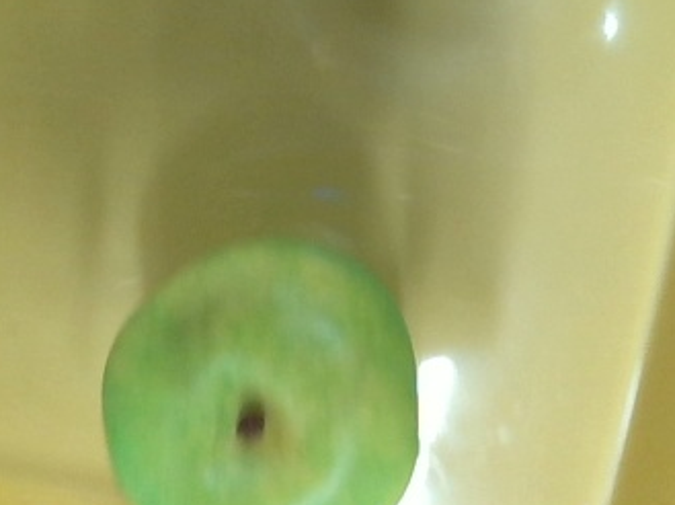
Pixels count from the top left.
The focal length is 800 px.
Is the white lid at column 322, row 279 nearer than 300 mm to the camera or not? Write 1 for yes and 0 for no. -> white lid not found
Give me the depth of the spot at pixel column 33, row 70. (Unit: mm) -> 229 mm
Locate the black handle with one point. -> no black handle visible
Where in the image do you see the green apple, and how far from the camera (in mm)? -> column 263, row 409, 169 mm
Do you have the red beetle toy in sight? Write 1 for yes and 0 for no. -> 0
